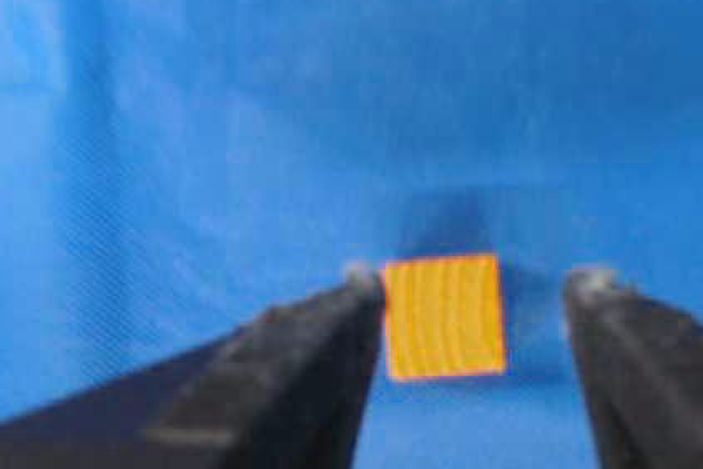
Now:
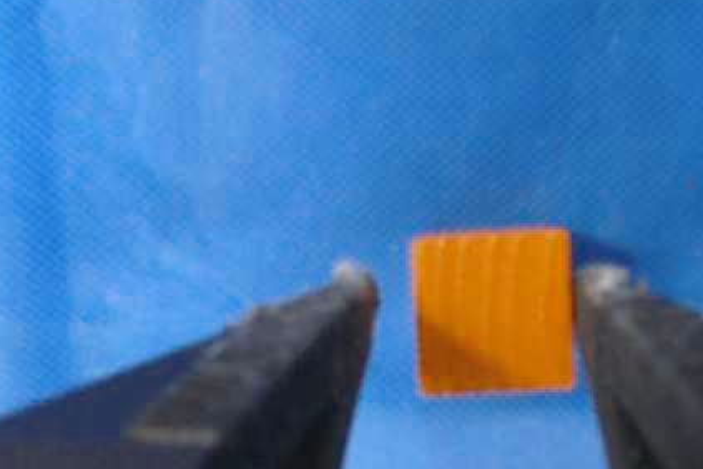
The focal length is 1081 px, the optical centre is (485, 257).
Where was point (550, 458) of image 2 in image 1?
[510, 444]
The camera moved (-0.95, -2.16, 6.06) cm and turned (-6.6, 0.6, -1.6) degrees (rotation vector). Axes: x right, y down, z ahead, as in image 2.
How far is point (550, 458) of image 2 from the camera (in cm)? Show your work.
In image 1: (510, 444)
Lens distortion: small
Without the rotation = (510, 444) rotated by (6.6, -0.6, 1.6) degrees = (495, 318)
Disparity in y = 318 - 458 = -140 px
Pixels from centre = 318 - 257 = 61 px
Depth = (focal length * move down - pixels from centre * move ahead) / disparity = (1081 * (-2.16) - 61 * 6.06) / (-140) = (-2334.96 - 369.66) / (-140) = -2704.62 / (-140) = 19.3 cm
